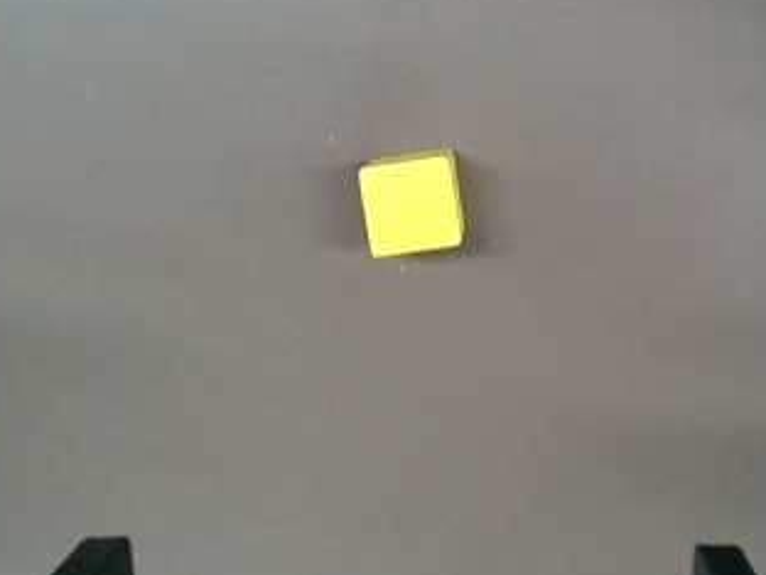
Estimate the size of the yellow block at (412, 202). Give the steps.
Physical size ≈ 5.1 cm
Opposite edges: (365, 209), (460, 196)
Apparent size = √((460 - 365)² + (209 - 196)²) = 96 px
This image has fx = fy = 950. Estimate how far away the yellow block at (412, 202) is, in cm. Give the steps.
Depth = focal length × physical size / apparent size = 950 × 5.1 / 96 = 50.5 cm
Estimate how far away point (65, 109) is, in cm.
55.4
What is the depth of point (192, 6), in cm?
54.2
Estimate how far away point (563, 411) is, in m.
0.58
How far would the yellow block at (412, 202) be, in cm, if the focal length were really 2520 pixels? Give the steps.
Depth = focal length × physical size / apparent size = 2520 × 5.1 / 96 = 133.9 cm
